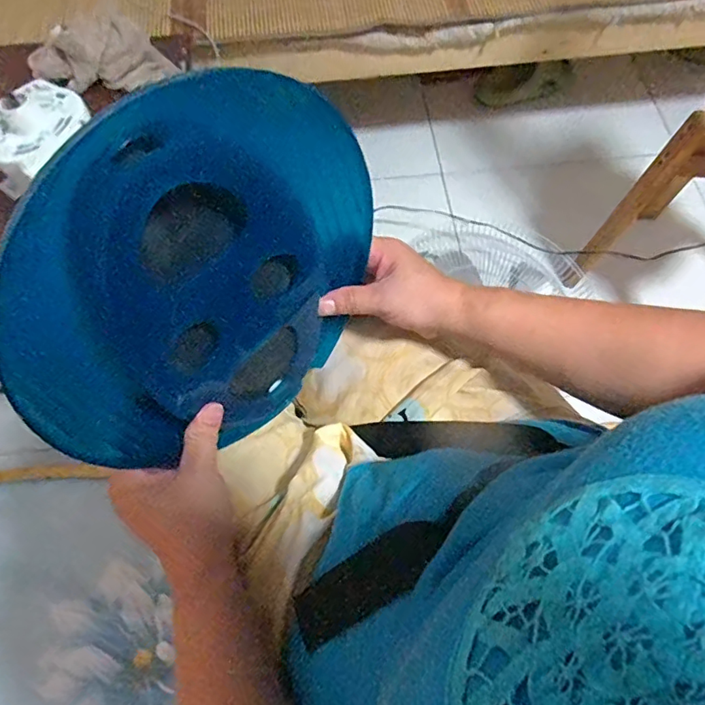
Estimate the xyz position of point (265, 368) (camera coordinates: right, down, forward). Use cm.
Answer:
(-6.9, 1.3, 40.6)

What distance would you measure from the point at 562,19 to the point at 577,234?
467 mm

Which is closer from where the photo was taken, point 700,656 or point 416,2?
point 700,656

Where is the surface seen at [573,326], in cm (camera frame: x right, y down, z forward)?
(15.4, -1.8, 36.1)

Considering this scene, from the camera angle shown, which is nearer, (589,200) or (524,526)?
(524,526)

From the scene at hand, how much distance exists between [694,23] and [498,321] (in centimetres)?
96.5

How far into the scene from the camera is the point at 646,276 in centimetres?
106.5

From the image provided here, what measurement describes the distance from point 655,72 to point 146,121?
1.45m

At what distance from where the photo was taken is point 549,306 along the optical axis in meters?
0.38

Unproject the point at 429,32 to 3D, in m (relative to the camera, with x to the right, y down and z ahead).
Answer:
(0.136, -0.567, 0.912)

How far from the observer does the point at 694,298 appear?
3.524ft

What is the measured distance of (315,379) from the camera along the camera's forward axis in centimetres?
47.0

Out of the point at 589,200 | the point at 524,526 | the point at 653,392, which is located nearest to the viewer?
the point at 524,526

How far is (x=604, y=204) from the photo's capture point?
121.5 cm

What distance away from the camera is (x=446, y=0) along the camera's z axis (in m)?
0.91

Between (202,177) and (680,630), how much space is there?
28.7 cm

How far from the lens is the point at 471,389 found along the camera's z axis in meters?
0.43

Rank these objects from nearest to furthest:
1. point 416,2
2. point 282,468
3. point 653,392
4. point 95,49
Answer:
point 653,392, point 282,468, point 95,49, point 416,2

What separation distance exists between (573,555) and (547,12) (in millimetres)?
1022

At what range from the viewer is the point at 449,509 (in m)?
0.29

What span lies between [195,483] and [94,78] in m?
0.59

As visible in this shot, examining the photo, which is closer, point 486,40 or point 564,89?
point 486,40

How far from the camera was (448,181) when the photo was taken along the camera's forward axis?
1.20 metres
